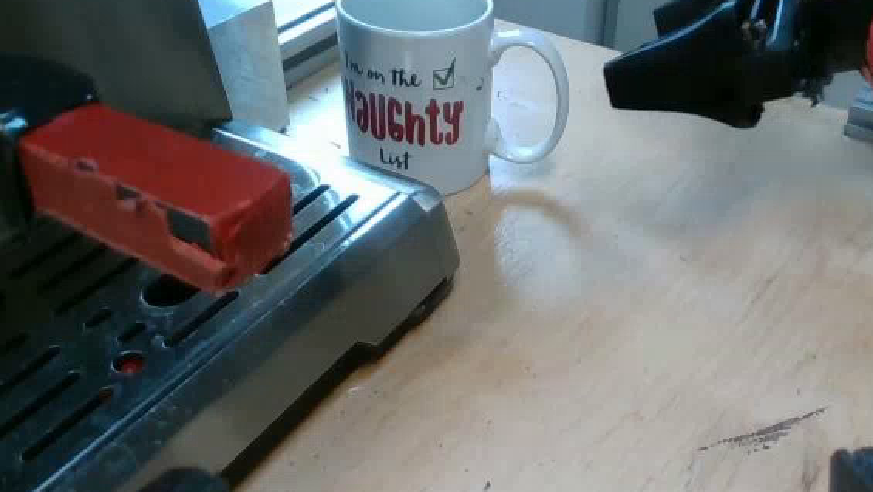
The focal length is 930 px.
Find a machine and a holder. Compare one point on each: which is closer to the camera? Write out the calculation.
Machine: pixel (332, 291), depth ≈ 37.0 cm
Holder: pixel (155, 191), depth ≈ 15.9 cm
Comparison: 15.9 < 37.0
Closer to the camera: holder
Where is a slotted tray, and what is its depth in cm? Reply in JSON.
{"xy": [93, 376], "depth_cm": 32.2}
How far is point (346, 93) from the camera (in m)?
0.504
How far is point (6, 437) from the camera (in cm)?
30.1
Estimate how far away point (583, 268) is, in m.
0.474
